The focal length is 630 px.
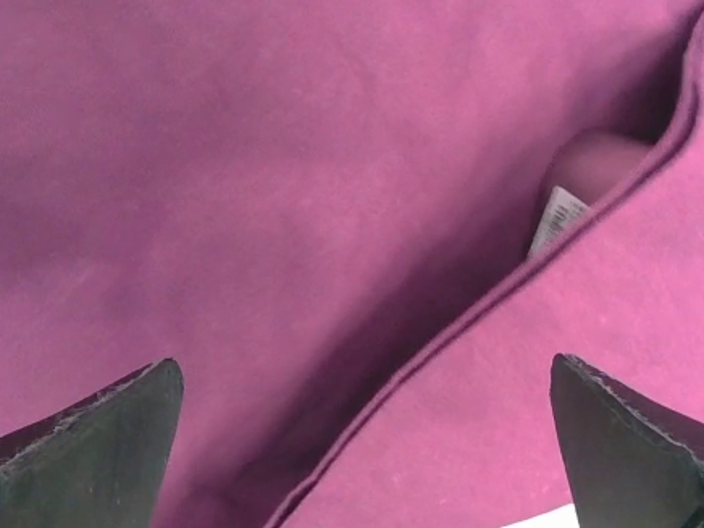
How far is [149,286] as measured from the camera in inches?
7.63

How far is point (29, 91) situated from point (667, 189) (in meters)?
0.19

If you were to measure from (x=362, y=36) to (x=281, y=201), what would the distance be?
2.21 inches

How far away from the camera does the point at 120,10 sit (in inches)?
6.36

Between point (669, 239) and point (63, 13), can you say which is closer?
point (63, 13)

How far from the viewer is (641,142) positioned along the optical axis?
0.24m

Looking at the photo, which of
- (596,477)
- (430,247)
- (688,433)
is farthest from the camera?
(430,247)

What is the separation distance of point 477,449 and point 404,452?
1.14 inches

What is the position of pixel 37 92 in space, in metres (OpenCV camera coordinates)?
(-0.078, -0.043, 0.161)

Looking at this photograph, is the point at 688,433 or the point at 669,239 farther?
the point at 669,239

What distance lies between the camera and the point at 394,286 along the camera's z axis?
23.4cm

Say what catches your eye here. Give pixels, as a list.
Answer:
- small white label (561, 217)

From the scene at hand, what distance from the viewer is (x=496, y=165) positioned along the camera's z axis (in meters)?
0.23

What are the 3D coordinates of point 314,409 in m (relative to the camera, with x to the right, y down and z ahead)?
(-0.014, 0.055, 0.240)

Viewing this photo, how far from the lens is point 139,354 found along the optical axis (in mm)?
201

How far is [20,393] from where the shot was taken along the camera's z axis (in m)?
0.19

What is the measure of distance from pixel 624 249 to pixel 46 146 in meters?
0.18

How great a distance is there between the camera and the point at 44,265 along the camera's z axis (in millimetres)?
178
